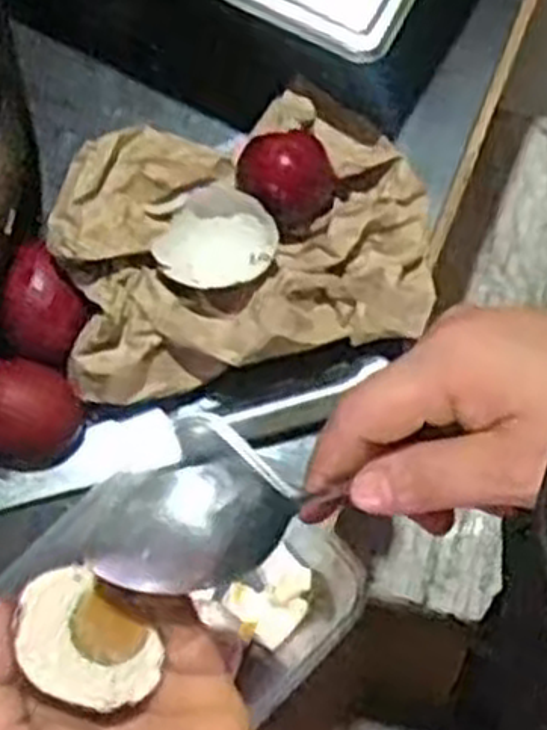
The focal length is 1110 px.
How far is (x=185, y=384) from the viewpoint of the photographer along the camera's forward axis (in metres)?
0.527

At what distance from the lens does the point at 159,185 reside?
1.707 feet

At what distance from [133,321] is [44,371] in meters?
0.051

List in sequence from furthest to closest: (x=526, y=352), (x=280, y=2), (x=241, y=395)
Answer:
(x=241, y=395)
(x=280, y=2)
(x=526, y=352)

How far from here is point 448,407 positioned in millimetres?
357

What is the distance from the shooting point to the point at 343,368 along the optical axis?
0.544 metres

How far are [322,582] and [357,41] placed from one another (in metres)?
0.245

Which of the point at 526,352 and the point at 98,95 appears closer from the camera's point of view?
the point at 526,352

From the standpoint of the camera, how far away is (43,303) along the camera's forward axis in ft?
1.726

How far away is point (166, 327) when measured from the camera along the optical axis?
502 millimetres

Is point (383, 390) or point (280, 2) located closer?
point (383, 390)

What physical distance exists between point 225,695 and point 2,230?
0.248 m

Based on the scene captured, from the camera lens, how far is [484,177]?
84.7 cm

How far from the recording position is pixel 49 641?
1.206 ft

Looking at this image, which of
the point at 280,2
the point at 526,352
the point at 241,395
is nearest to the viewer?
the point at 526,352

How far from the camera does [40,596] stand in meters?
0.370

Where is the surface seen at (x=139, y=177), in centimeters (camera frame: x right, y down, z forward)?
(-6.3, -8.8, 52.0)

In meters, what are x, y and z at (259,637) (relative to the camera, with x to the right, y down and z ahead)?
(-0.007, 0.124, 0.511)

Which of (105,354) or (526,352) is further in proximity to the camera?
(105,354)

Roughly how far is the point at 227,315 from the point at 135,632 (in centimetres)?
17.0

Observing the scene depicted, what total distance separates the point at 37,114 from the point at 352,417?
0.953ft

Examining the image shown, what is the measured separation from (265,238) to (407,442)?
15.7cm

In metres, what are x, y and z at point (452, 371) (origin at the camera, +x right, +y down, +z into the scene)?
(0.057, 0.002, 0.353)
